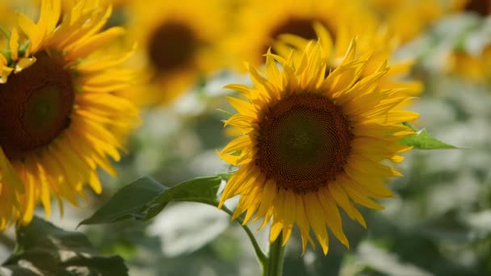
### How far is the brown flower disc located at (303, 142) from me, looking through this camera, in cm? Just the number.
116.2

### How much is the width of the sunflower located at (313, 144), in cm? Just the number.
19.3

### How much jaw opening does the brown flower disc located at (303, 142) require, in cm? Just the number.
9.6

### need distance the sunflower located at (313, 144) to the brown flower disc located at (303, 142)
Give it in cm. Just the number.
1.5

